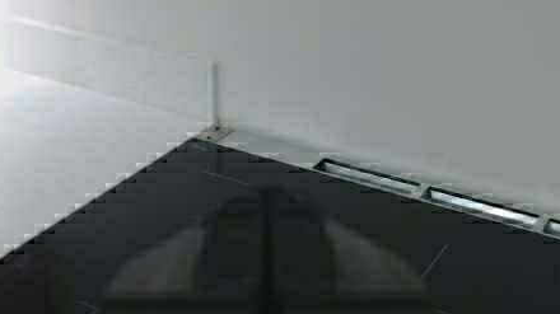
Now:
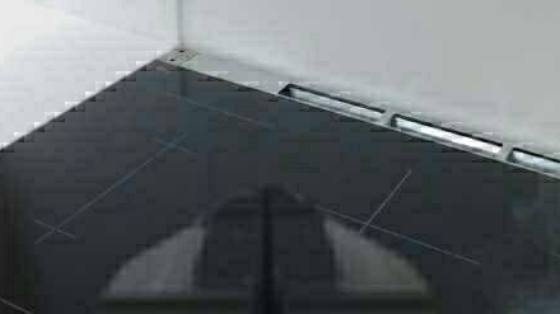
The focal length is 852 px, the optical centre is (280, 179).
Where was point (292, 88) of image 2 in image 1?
[326, 163]
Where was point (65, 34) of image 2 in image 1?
[105, 115]
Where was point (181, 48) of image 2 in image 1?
[217, 126]
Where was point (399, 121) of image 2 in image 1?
[432, 193]
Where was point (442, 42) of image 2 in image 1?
[473, 116]
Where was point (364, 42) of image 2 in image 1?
[396, 117]
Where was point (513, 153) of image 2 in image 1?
[550, 224]
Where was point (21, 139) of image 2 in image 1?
[62, 220]
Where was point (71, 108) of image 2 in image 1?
[111, 190]
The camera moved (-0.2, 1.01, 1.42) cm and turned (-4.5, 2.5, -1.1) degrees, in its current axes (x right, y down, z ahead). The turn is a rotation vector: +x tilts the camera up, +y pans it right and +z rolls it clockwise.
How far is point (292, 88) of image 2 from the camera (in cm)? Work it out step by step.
Match in image 1: (326, 163)
Lens distortion: small
With the camera's turn undone = (326, 163) rotated by (4.5, -2.5, 1.1) degrees = (290, 96)
Parallax in y = 96 − 88 = 8 px, too small to triangulate
Depth by eye ≈ 106.9 cm
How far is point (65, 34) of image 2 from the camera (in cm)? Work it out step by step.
Match in image 1: (105, 115)
Lens distortion: small
With the camera's turn undone = (105, 115) rotated by (4.5, -2.5, 1.1) degrees = (66, 42)
Parallax in y = 42 − 34 = 8 px, too small to triangulate
Depth by eye ≈ 120.3 cm
